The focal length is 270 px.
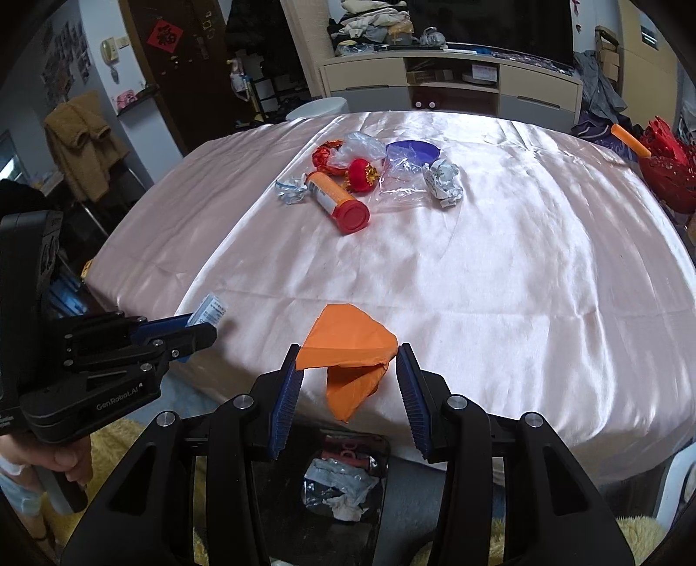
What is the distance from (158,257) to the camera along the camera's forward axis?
0.299m

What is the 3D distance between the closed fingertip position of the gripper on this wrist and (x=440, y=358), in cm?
6.5

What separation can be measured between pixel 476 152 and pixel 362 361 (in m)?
0.339

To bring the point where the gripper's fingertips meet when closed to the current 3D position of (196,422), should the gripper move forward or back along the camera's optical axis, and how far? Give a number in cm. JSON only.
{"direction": "back", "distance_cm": 6.1}

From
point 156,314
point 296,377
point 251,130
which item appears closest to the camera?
point 296,377

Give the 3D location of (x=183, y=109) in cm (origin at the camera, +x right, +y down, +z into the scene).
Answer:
(-130.7, -141.4, 149.7)

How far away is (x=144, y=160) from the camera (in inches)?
46.95

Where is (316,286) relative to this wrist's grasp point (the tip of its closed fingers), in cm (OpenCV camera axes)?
(-2.6, -3.7, 8.4)

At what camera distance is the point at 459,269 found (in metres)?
0.196

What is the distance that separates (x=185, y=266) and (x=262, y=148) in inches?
11.73

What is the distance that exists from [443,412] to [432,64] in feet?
5.466

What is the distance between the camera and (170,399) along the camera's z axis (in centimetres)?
57.2

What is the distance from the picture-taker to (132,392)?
8.6cm

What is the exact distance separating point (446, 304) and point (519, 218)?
5.18 inches

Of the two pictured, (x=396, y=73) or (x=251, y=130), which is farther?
(x=396, y=73)

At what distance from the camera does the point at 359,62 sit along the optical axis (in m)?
1.088

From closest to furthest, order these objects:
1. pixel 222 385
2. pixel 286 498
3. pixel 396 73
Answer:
pixel 222 385 < pixel 286 498 < pixel 396 73

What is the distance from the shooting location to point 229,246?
0.882ft

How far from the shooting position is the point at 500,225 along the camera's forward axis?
21.6cm

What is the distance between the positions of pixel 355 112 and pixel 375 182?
1.415 meters

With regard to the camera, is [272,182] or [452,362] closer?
[452,362]

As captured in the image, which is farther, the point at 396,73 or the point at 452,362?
the point at 396,73

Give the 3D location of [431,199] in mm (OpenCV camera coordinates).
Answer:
(82, -85, 242)

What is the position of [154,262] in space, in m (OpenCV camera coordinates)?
(-0.261, -0.032, 0.293)

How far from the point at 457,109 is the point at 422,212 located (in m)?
1.492

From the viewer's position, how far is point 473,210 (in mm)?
234

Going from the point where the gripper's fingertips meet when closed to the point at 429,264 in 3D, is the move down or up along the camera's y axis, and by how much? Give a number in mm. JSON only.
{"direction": "up", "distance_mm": 54}
